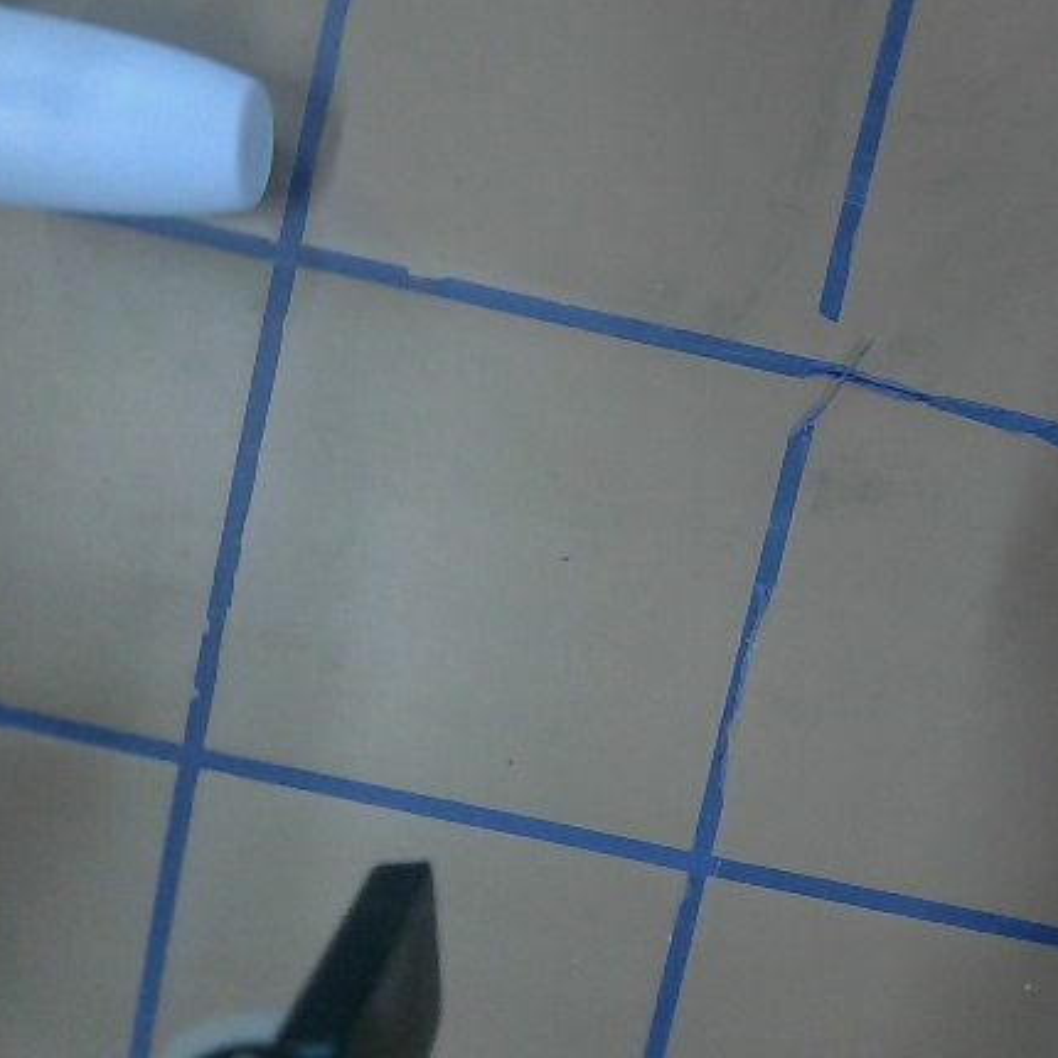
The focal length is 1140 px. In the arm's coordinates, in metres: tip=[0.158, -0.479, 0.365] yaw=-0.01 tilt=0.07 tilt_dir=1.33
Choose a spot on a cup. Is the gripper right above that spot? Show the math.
Cup: at (77, 116)
Where the gripper would land: (712, 568)
Gap right in the picture: about -0.244 m
Gap up in the picture: about 0.190 m
Picture right, in the arm's axes = (cos(yaw), sin(yaw)) = (cos(-0.01), sin(-0.01)) = (1.000, -0.010)
Picture up, in the arm's axes = (-sin(yaw), cos(yaw)) = (0.010, 1.000)
Move = gap right * picture right + gap up * picture up = -0.244 * (1.000, -0.010) + 0.190 * (0.010, 1.000) = (-0.242, 0.192) m
Target = tip + move = (0.158, -0.479) + (-0.242, 0.192) = (-0.084, -0.287) m
Distance to move = sqrt((-0.242)^2 + 0.192^2) = 0.309 m
Lined up (within 0.02 m)? 0.309 >= 0.02, so no
